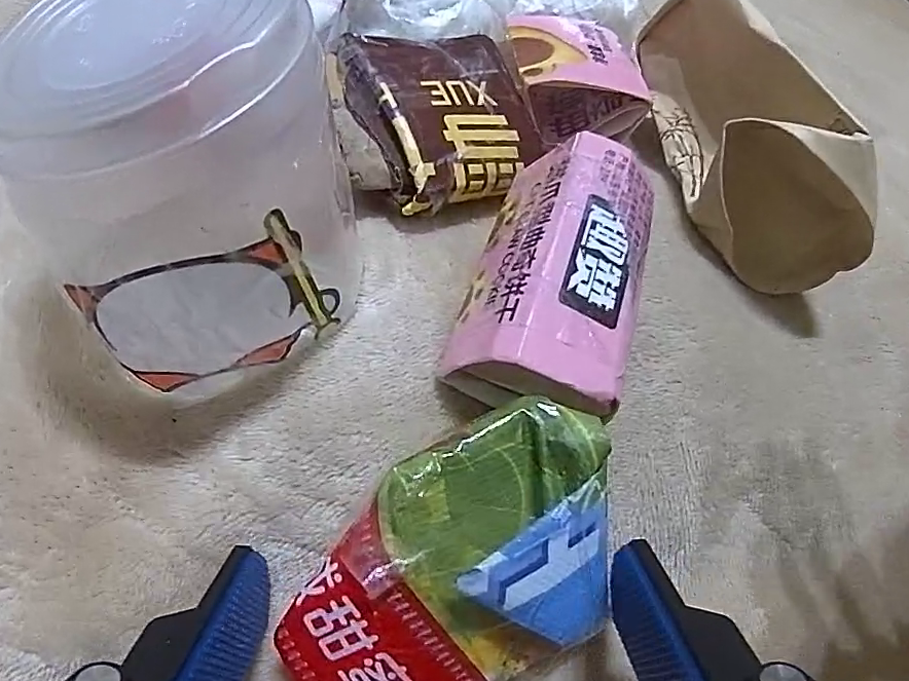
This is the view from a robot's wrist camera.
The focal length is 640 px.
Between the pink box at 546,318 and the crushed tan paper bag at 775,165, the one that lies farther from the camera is the crushed tan paper bag.
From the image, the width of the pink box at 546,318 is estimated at 3.4 cm.
